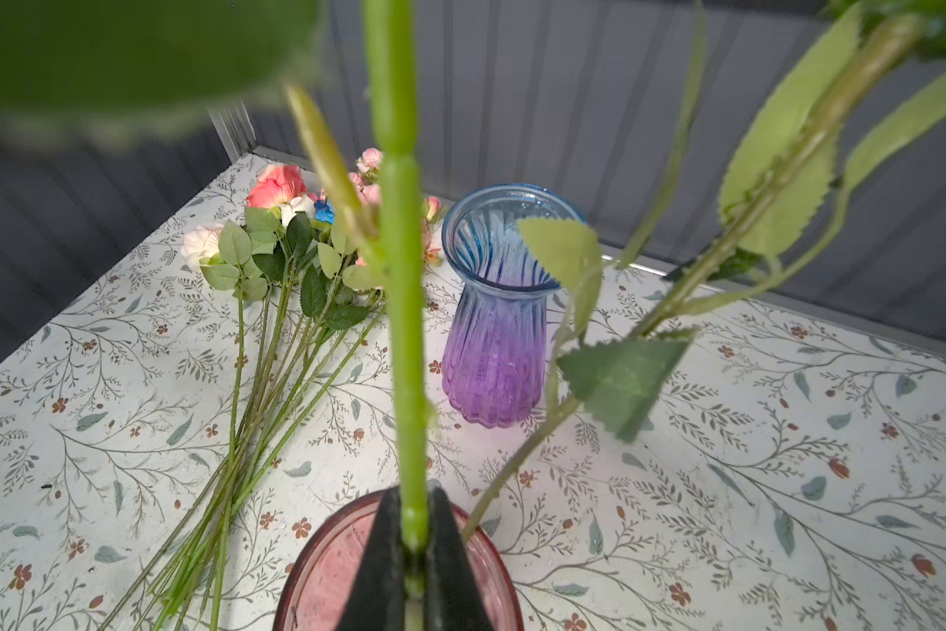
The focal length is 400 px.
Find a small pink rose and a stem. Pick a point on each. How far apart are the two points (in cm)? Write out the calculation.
Small pink rose: at (279, 186), depth ≈ 55.2 cm
Stem: at (826, 117), depth ≈ 8.8 cm
Offset in the image plane ≈ 29.9 cm
Depth offset = 55.2 − 8.8 = 46.4 cm
Total distance = √(offset in the image plane² + depth offset²) = √(29.9² + 46.4²) = 55.2 cm
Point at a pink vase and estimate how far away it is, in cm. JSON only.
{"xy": [317, 587], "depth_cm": 17.3}
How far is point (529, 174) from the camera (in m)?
0.562
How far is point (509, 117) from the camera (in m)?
0.517
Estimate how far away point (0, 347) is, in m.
0.543
